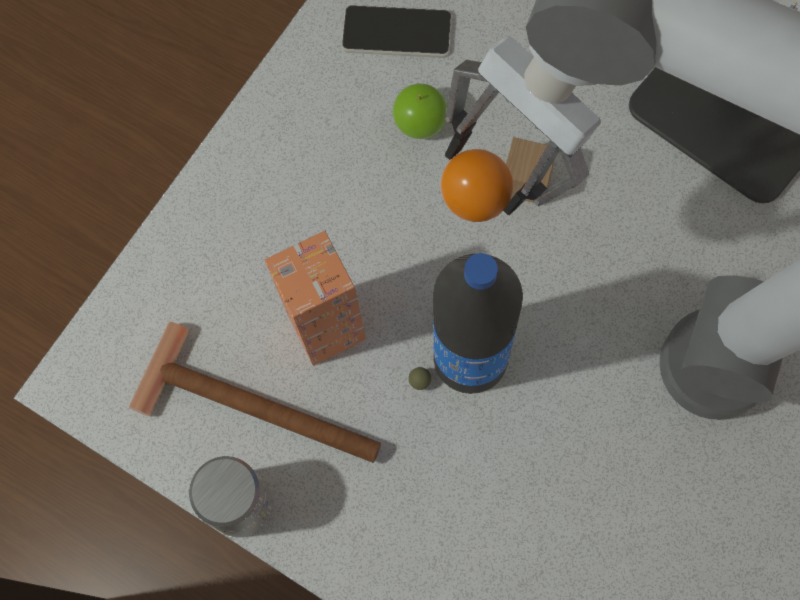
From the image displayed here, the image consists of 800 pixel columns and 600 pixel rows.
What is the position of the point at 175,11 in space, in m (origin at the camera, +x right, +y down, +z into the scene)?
(-0.502, -0.645, 2.500)

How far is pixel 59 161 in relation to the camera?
2394mm

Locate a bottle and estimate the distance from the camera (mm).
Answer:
(475, 321), 1065 mm

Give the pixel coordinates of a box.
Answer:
(318, 297)

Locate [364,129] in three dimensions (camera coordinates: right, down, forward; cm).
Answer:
(-4.5, -21.5, 141.2)

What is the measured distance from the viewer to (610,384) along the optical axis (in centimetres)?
130.0

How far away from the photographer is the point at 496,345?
112.0 centimetres

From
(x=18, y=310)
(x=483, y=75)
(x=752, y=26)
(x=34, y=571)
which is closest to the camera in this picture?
(x=752, y=26)

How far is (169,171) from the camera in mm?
2378

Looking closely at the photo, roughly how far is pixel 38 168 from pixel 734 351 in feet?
5.604

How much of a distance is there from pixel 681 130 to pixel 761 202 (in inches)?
5.18

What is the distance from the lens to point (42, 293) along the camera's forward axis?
2302 mm

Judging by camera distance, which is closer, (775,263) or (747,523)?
(747,523)

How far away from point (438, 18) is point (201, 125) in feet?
3.522

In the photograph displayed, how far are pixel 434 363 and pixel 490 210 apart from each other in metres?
0.314

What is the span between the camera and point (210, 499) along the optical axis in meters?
1.163

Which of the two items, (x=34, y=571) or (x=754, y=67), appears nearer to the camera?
(x=754, y=67)

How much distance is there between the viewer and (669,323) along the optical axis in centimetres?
132.1

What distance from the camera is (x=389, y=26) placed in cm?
144.7
